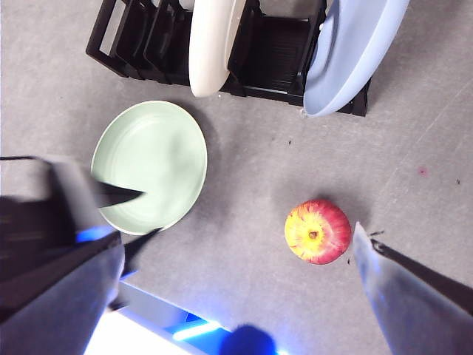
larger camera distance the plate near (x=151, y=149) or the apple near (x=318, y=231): The plate
